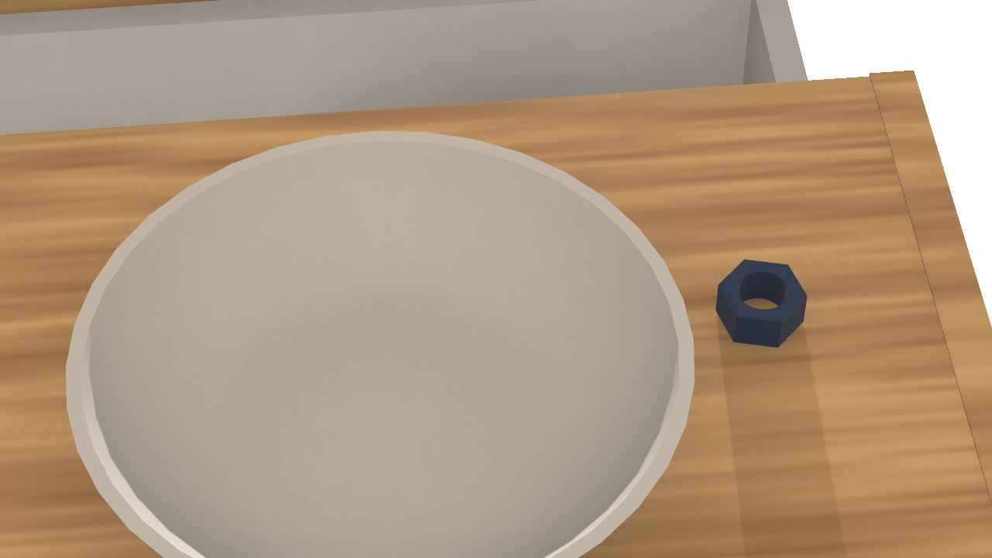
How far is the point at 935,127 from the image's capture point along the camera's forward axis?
1149mm

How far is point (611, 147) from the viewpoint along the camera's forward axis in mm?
524

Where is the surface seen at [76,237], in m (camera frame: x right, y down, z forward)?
(-0.091, -0.009, 0.507)

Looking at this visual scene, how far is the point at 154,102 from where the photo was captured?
609mm

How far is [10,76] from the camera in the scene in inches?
23.51

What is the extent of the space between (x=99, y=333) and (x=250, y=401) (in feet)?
0.111

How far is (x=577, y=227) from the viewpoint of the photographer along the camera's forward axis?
18.94 inches

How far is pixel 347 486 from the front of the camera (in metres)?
0.457

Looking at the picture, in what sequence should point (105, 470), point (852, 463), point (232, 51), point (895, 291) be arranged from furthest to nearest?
point (232, 51) > point (895, 291) > point (852, 463) > point (105, 470)

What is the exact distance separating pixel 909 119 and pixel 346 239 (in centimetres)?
13.3

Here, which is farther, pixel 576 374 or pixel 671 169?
pixel 671 169

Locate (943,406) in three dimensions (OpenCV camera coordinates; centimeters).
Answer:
(9.1, 2.6, 47.5)

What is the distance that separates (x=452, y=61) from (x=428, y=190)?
0.398 feet

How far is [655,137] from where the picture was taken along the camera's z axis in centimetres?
52.6

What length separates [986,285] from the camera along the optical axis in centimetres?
108.1

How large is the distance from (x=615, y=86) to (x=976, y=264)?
51.0cm

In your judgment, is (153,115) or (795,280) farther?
(153,115)
